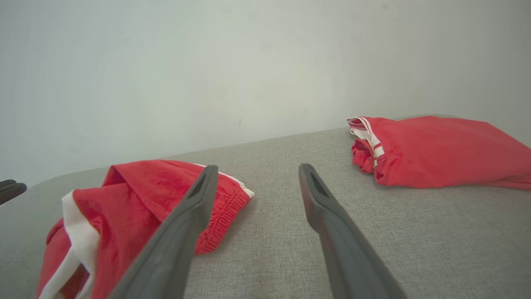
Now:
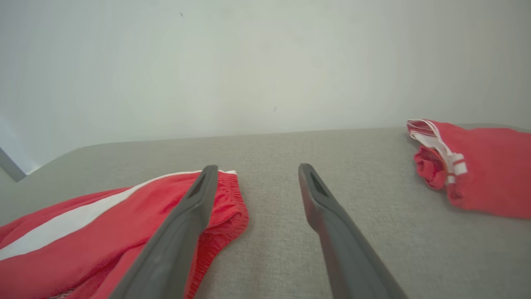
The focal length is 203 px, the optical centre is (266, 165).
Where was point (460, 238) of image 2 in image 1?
[385, 210]
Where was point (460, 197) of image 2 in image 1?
[382, 175]
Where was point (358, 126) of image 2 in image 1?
[316, 131]
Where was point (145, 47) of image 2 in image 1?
[107, 76]
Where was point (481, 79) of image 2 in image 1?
[414, 77]
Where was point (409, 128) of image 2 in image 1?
[350, 125]
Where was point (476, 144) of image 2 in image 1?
[398, 131]
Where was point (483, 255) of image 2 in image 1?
[403, 221]
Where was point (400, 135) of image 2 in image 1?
[344, 133]
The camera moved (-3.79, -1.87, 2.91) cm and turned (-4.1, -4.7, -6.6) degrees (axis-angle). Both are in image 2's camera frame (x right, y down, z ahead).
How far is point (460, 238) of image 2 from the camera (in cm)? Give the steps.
In image 1: (385, 210)
Lens distortion: too large to triangulate
Estimated depth ≈ 17.7 cm
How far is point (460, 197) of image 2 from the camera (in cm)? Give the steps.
In image 1: (382, 175)
Lens distortion: too large to triangulate
Estimated depth ≈ 18.9 cm
